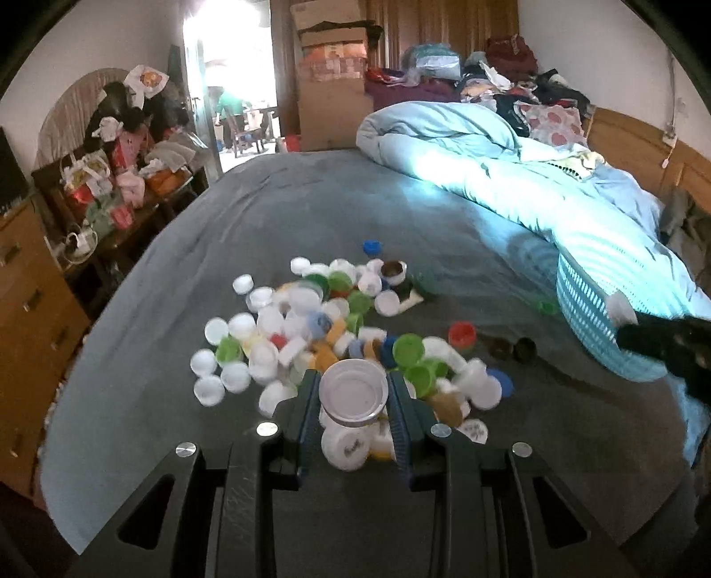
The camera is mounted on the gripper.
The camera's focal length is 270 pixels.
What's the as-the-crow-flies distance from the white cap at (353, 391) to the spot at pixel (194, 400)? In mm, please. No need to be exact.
about 219 mm
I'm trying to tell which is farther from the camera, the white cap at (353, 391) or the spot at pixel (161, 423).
the spot at pixel (161, 423)
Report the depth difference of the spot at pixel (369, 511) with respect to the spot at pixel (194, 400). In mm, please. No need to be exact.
about -75 mm
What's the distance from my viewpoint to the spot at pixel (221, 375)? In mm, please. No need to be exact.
about 259 mm
